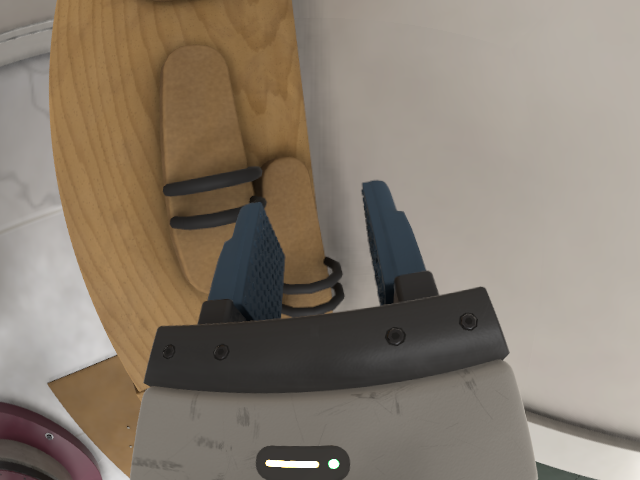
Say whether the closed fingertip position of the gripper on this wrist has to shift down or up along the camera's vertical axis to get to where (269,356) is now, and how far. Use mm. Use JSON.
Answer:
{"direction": "down", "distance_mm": 35}

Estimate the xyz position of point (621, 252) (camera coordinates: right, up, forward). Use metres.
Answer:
(0.252, -0.010, 0.139)

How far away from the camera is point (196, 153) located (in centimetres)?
23.5

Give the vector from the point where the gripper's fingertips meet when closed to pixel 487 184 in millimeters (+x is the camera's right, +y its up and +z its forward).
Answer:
(154, 43, 94)

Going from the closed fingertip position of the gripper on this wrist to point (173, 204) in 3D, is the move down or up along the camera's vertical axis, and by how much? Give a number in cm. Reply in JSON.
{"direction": "up", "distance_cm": 2.4}

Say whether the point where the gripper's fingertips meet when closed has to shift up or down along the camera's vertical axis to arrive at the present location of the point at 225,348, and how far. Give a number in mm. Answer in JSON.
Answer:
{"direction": "down", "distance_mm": 35}

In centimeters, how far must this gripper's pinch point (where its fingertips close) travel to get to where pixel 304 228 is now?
20.8

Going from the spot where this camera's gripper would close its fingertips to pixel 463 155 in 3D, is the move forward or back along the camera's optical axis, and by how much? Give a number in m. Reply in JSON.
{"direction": "forward", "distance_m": 0.103}

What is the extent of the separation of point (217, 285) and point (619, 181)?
282 millimetres

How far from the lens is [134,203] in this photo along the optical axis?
0.220m

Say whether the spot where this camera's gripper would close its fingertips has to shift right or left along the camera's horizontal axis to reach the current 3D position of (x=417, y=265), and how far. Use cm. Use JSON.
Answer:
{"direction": "right", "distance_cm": 2.9}

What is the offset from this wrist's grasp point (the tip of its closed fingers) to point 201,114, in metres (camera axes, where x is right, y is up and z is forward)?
(-0.110, 0.109, 0.099)

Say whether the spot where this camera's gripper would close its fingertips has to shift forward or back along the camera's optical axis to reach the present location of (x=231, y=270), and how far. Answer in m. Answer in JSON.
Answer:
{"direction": "back", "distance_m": 0.038}

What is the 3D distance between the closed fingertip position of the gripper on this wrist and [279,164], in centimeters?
18.9

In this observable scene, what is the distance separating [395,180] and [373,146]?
0.155ft

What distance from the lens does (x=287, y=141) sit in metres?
0.324

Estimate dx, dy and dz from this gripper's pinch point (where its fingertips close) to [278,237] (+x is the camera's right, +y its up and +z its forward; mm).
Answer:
(-46, -5, 183)

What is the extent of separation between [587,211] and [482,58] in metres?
0.160

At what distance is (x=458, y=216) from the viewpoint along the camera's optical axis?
25.8 centimetres

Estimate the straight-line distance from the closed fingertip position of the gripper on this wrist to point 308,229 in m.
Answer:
0.212
